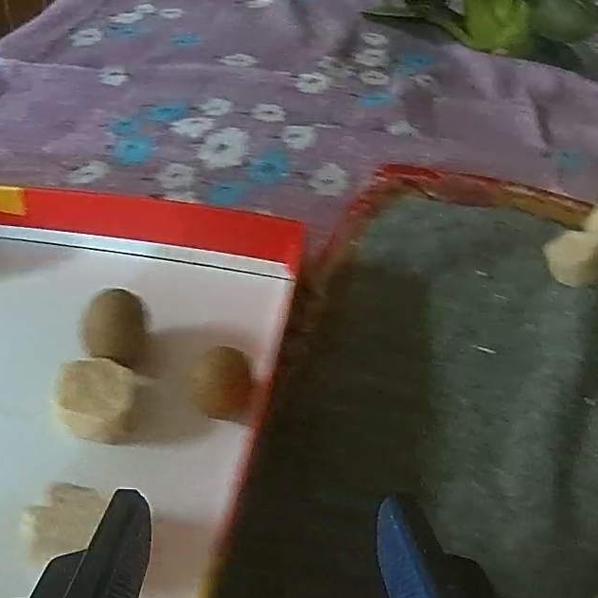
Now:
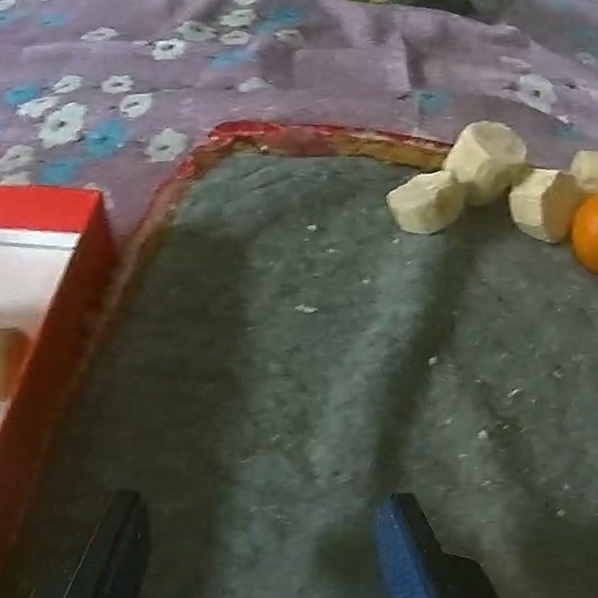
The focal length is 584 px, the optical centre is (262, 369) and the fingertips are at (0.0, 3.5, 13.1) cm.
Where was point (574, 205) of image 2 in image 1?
out of view
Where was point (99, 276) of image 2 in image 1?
[300, 304]
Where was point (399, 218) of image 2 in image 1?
[556, 270]
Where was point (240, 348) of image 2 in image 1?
[434, 382]
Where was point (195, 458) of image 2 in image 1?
[404, 482]
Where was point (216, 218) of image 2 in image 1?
[398, 257]
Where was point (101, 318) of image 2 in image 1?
[299, 345]
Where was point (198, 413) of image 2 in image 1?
[403, 441]
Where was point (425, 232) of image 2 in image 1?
[578, 285]
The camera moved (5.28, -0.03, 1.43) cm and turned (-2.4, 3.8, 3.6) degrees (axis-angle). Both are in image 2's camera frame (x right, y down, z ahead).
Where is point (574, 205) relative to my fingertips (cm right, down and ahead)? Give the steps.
Match in image 1: out of view, so can't triangulate
Depth by eye ≈ 20.5 cm
Right of the camera ≈ 12.6 cm
Down from the camera ≈ -6.6 cm
From the fingertips = (right, down, depth) - fingertips = (12.6, -6.6, 20.5) - (0.0, 3.5, 13.1) = (12.6, -10.1, 7.4) cm
Between the fingers? no
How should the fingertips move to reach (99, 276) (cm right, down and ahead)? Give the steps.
Match in image 1: (300, 304)
Lens distortion: small
Without the rotation = (300, 304) rotated by (2.4, -3.8, -3.6) degrees = (256, 278)
Disparity in x = 256 - 99 = 157 px
Pixels from centre = 256 - 262 = -6 px
Depth = (focal length * move right - pixels from centre * move ahead) / disparity = (584 * 5.28 - (-6) * 1.43) / 157 = (3083.52 - (-8.58)) / 157 = 3092.1 / 157 = 19.7 cm
Right of the camera ≈ -5.7 cm
Down from the camera ≈ -3.2 cm
From the fingertips = (right, down, depth) - fingertips = (-5.7, -3.2, 19.7) - (0.0, 3.5, 13.1) = (-5.7, -6.7, 6.6) cm
Between the fingers? no
